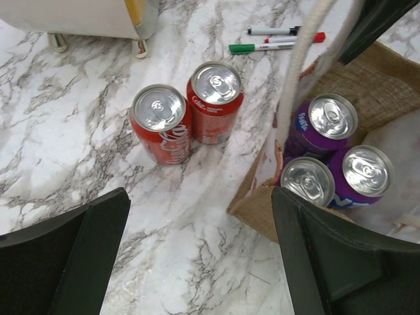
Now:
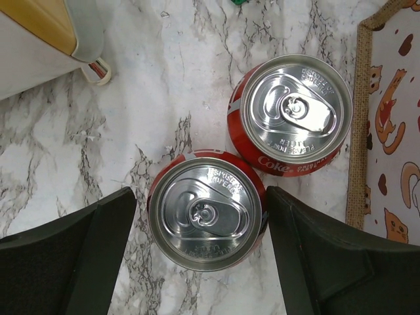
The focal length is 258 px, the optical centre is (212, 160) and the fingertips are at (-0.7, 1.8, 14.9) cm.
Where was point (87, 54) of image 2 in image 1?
[142, 32]
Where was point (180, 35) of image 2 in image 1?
[193, 54]
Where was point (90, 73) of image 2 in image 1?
[135, 47]
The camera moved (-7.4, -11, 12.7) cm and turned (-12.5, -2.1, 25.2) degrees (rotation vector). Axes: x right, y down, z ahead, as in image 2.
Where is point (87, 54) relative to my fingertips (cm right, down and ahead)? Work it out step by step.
Match in image 1: (142, 32)
Lens distortion: small
With the camera's turn undone = (142, 32) rotated by (12.5, 2.1, -25.2) degrees = (77, 5)
Disparity in y = 5 - 54 = -49 px
Pixels from centre = 5 - 160 = -155 px
Depth = (focal length * move down - pixels from centre * move ahead) / disparity = (258 * (-11) - (-155) * 12.7) / (-49) = (-2838 - (-1968.5)) / (-49) = -869.5 / (-49) = 17.7 cm
Right of the camera: about -8.7 cm
Down from the camera: about -7.5 cm
Offset = (right, down, depth) - fingertips = (-8.7, -7.5, 17.7) - (-0.7, 1.8, 14.9) = (-8.0, -9.3, 2.8) cm
Would closing now pinch that exact spot? no
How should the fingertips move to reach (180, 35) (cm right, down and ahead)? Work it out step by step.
Match in image 1: (193, 54)
Lens distortion: small
With the camera's turn undone = (193, 54) rotated by (12.5, 2.1, -25.2) degrees = (139, 3)
Disparity in x = 139 - 180 = -41 px
Pixels from centre = 139 - 212 = -73 px
Depth = (focal length * move right - pixels from centre * move ahead) / disparity = (258 * (-7.4) - (-73) * 12.7) / (-41) = (-1909.2 - (-927.1)) / (-41) = -982.1 / (-41) = 24.0 cm
Right of the camera = (x - centre x) * depth / focal length = (180 - 212) * 24.0 / 258 = -3.0 cm
Down from the camera = (y - centre y) * depth / focal length = (35 - 160) * 24.0 / 258 = -11.6 cm
Offset = (right, down, depth) - fingertips = (-3.0, -11.6, 24.0) - (-0.7, 1.8, 14.9) = (-2.3, -13.4, 9.1) cm
Would closing now pinch that exact spot? no
